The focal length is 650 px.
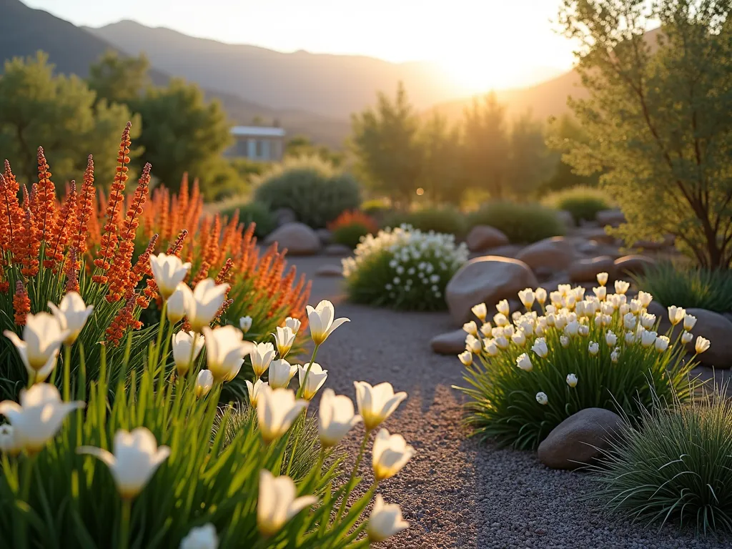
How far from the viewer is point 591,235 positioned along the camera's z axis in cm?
1775

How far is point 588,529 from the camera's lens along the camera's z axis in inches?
133

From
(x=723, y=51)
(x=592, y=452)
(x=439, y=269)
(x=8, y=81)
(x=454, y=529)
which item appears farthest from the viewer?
(x=8, y=81)

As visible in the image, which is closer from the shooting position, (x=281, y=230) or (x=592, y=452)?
(x=592, y=452)

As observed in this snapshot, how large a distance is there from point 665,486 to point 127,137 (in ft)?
10.6

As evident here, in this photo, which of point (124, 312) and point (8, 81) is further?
point (8, 81)

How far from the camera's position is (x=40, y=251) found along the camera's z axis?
11.2 ft

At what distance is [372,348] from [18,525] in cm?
610

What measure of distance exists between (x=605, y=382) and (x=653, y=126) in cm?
567

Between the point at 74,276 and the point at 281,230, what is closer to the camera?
the point at 74,276

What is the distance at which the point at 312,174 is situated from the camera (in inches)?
842

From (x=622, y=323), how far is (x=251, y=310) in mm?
2900

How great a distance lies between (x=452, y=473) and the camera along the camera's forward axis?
4.16 m

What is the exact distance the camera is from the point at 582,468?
4059mm

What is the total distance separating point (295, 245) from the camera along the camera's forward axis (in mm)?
16453

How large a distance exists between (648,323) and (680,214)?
5.86 m

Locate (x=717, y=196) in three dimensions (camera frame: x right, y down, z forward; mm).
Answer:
(4782, -1065, 8906)

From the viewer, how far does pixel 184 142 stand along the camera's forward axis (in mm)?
25828

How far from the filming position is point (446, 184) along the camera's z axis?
86.1 ft

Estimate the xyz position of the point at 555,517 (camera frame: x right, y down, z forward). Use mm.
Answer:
(1016, 1308, 3516)

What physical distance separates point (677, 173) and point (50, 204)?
7.74 metres

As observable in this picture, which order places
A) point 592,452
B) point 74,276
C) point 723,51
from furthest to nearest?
1. point 723,51
2. point 592,452
3. point 74,276

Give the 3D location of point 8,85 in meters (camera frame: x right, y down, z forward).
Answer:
(-9.25, -4.89, 16.92)
